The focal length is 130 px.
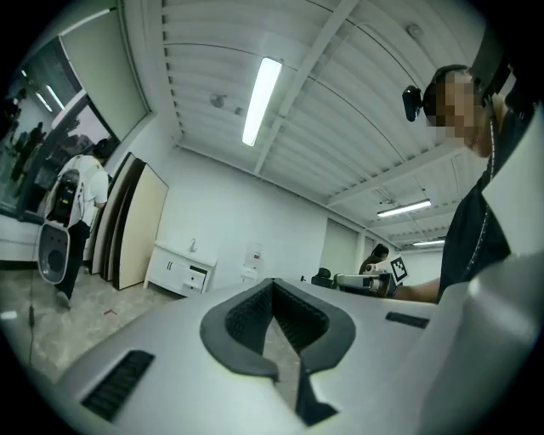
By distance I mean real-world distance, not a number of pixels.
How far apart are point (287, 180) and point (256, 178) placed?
742mm

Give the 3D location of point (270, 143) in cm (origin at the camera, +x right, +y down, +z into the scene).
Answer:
(-3.5, -113.5, 185.1)

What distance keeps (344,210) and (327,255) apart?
1.361m

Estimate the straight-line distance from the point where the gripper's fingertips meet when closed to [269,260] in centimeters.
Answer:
270.7

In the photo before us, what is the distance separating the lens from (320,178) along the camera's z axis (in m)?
2.637

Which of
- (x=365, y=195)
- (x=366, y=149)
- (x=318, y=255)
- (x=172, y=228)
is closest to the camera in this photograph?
(x=366, y=149)

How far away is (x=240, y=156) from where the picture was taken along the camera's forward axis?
2.679 metres

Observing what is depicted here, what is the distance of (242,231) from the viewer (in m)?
2.613

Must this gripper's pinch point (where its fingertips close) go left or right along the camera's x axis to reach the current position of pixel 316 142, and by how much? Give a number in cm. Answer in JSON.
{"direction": "right", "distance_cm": 68.0}

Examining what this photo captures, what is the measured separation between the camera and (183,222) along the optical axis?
88.97 inches

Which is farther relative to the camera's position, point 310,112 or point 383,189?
point 383,189

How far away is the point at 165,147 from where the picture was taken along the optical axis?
2061mm

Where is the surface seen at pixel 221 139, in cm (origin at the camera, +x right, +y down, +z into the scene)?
(-104.0, -154.4, 228.8)

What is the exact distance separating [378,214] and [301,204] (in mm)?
1899

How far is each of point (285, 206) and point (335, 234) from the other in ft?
5.803

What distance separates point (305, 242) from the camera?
3.036 metres

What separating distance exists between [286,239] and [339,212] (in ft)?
5.639

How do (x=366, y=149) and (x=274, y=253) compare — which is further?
(x=274, y=253)

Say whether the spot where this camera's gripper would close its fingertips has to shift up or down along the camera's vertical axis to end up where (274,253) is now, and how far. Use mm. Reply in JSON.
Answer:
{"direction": "down", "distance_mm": 762}

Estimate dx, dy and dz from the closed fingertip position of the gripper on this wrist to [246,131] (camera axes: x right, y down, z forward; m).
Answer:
(-0.370, -1.199, 1.432)

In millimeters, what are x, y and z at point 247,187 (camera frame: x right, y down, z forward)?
(-570, -651, 2856)

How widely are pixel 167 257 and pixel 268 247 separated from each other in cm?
187.4

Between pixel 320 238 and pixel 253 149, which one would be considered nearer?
pixel 253 149

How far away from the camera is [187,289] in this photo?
1630mm

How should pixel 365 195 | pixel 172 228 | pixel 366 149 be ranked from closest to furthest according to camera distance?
pixel 366 149 < pixel 172 228 < pixel 365 195

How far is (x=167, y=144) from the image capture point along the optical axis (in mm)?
2090

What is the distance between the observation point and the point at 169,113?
162.3cm
